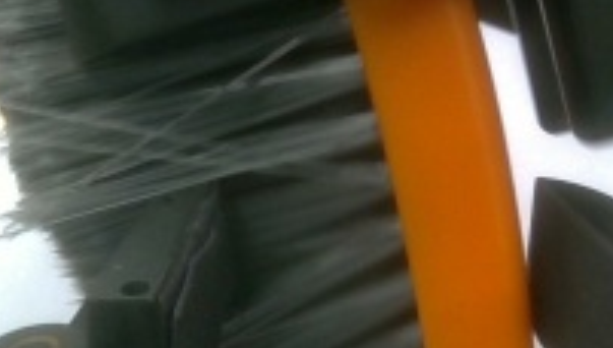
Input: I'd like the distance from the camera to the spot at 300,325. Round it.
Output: 11 centimetres.
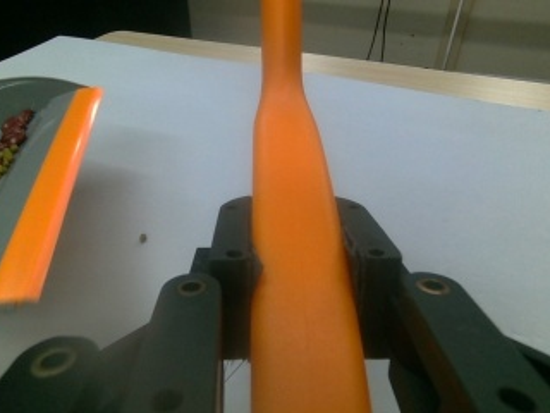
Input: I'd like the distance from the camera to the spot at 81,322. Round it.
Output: 18 centimetres.
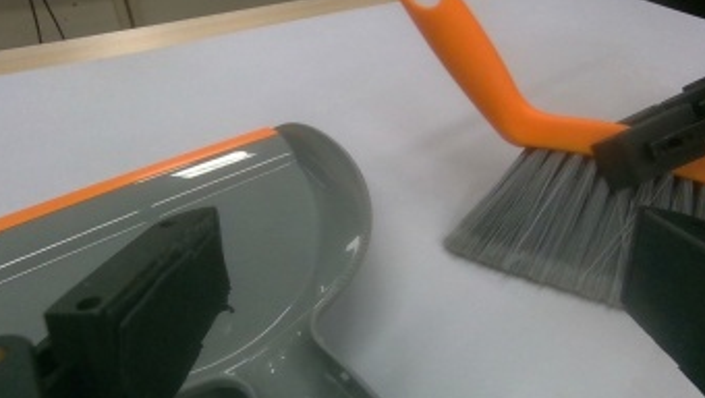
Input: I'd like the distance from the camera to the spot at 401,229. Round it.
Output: 22 centimetres.
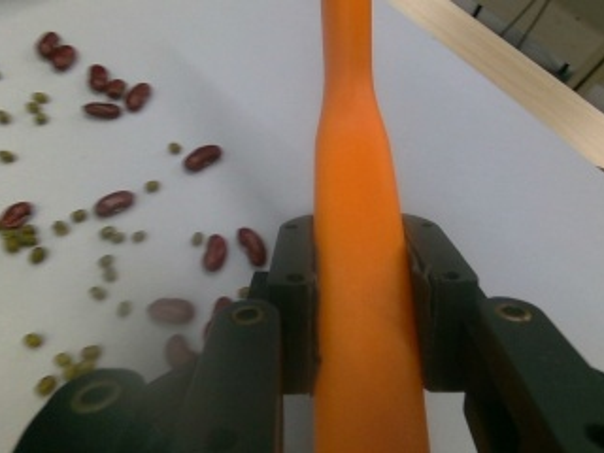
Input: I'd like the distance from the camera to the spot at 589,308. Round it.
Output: 18 centimetres.
